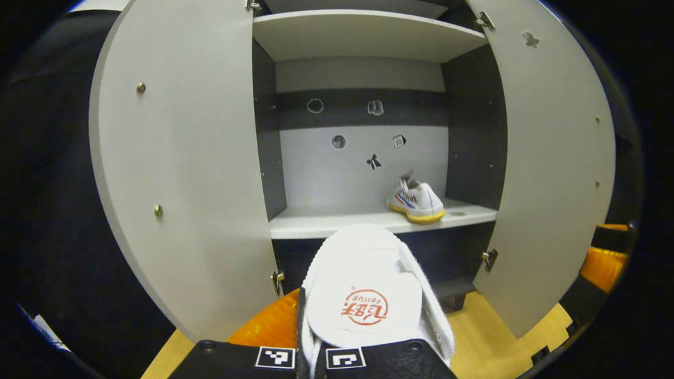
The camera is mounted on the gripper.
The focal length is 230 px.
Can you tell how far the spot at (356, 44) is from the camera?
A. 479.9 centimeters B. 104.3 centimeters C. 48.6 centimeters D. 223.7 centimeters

C

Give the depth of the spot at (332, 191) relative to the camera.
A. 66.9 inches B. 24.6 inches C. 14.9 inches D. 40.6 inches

B

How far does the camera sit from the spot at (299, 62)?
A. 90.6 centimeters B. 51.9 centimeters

B

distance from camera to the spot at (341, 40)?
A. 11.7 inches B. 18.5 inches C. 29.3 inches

B

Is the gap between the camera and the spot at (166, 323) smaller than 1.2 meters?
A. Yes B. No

A

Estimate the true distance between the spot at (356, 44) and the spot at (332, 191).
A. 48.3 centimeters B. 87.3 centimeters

A

